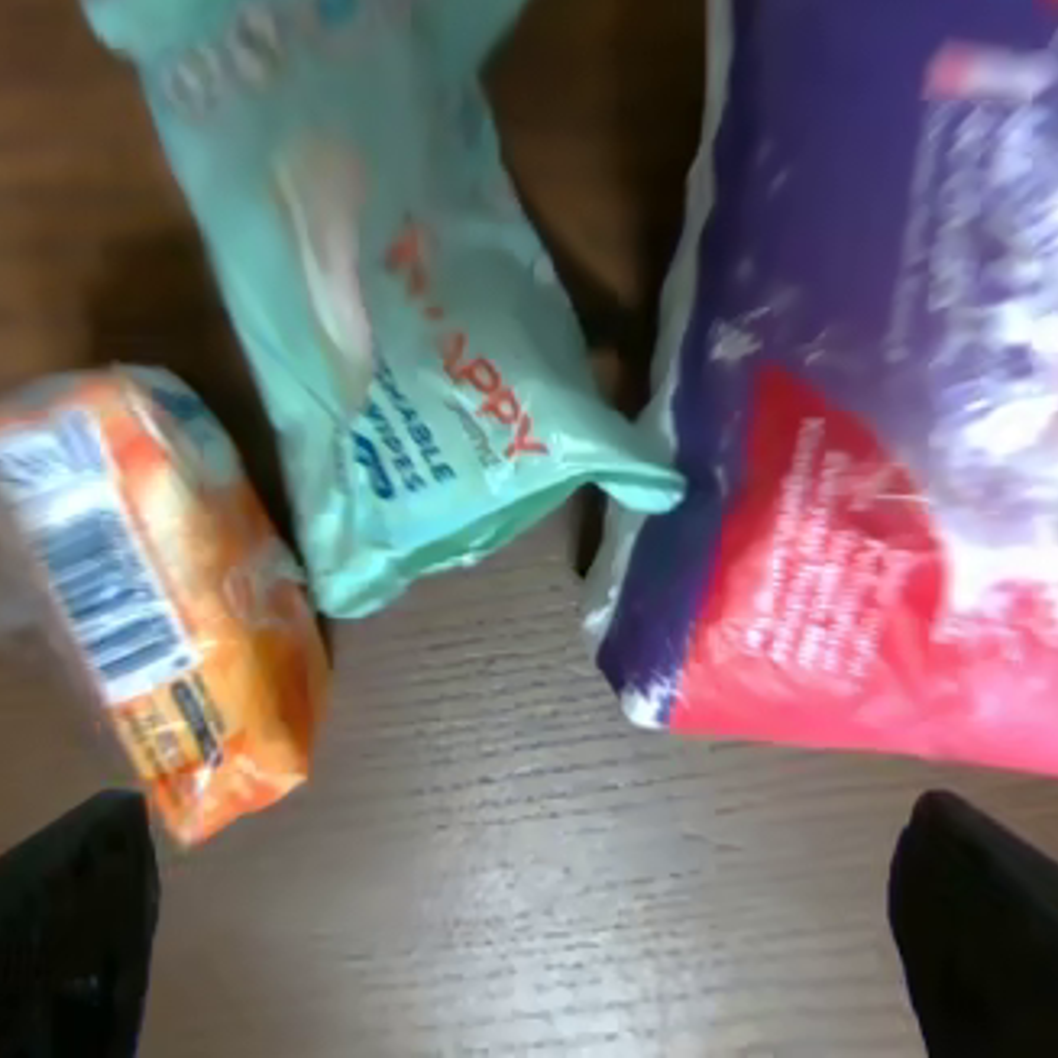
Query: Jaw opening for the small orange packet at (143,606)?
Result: 0.040 m
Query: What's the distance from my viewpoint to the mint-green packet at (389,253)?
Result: 0.166 m
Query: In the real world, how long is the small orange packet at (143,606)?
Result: 0.077 m
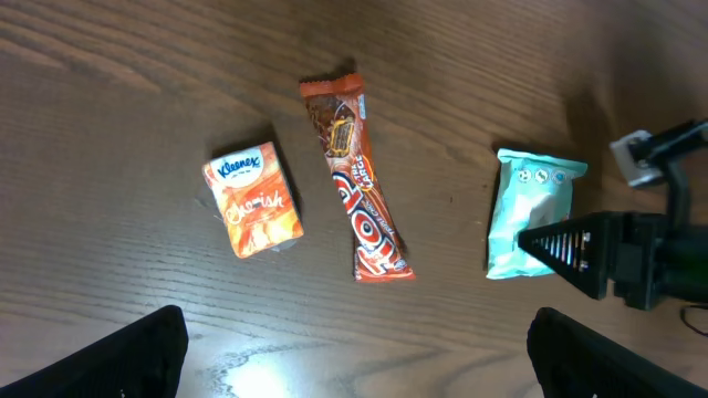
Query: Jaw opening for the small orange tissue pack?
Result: 0.052 m
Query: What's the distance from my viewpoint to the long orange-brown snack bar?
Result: 0.288 m
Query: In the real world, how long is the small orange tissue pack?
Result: 0.073 m
